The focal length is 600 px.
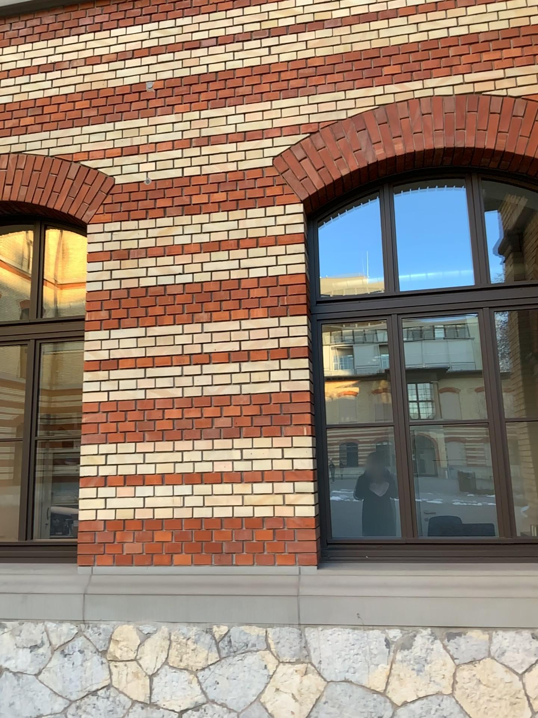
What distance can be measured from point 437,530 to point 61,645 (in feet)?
8.00

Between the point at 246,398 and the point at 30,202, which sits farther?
the point at 30,202

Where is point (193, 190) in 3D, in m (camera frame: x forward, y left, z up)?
(4.19, 0.52, 1.13)

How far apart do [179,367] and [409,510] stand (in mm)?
1751

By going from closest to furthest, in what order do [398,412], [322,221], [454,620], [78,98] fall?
1. [454,620]
2. [398,412]
3. [322,221]
4. [78,98]

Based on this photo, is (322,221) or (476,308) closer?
(476,308)

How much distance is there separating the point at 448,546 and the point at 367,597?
610 millimetres

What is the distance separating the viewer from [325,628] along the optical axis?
11.2 feet

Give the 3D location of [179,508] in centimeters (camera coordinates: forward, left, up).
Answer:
(380, 57, -100)

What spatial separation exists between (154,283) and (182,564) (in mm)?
1854

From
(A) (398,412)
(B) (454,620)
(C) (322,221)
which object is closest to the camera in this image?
(B) (454,620)

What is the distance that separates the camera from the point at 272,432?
12.4ft

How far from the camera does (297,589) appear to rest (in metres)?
3.51

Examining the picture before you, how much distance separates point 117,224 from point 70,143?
803 mm

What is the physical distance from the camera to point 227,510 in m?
3.74

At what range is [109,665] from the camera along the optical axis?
3604 millimetres

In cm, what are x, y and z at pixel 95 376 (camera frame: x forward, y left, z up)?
(407, 118, -17)

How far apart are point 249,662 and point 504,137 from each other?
3596 mm

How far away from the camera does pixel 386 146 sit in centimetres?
397

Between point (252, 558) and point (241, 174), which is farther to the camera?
point (241, 174)

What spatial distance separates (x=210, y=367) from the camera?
3926 millimetres

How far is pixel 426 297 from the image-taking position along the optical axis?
3.98 meters

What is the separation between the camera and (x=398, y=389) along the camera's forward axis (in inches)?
155
